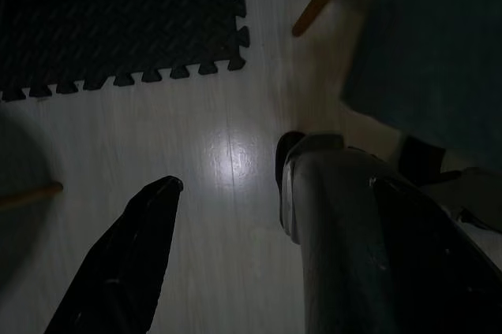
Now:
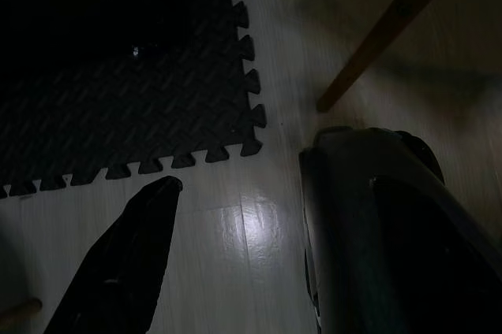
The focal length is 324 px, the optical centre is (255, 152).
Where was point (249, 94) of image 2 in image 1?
[237, 17]
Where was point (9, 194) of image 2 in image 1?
[28, 96]
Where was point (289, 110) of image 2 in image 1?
[269, 33]
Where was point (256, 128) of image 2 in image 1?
[241, 47]
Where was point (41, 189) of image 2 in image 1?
[57, 92]
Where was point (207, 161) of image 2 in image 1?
[199, 73]
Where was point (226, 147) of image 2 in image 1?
[216, 62]
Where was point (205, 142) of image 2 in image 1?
[198, 56]
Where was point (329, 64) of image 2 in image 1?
out of view
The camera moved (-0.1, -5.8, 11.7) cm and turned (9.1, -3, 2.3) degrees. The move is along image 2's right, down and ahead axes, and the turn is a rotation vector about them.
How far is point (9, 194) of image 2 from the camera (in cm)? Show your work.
Same point in image 1: (28, 96)
Lens distortion: small
Corrected for the turn = (28, 96) rotated by (-9.1, 3, -2.3) degrees = (54, 157)
Parallax in x = 54 - 9 = 45 px
Pixels from centre = 54 - 255 = -201 px
Depth = (focal length * move right - pixels from centre * move ahead) / parallax = (324 * (-0.1) - (-201) * 11.7) / 45 = (-32.4 - (-2351.7)) / 45 = 2319.3 / 45 = 51.5 cm
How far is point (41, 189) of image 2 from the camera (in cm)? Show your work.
Same point in image 1: (57, 92)
Lens distortion: small
Corrected for the turn = (57, 92) rotated by (-9.1, 3, -2.3) degrees = (81, 152)
Parallax in x = 81 - 41 = 40 px
Pixels from centre = 81 - 255 = -174 px
Depth = (focal length * move right - pixels from centre * move ahead) / parallax = (324 * (-0.1) - (-174) * 11.7) / 40 = (-32.4 - (-2035.8)) / 40 = 2003.4 / 40 = 50.1 cm
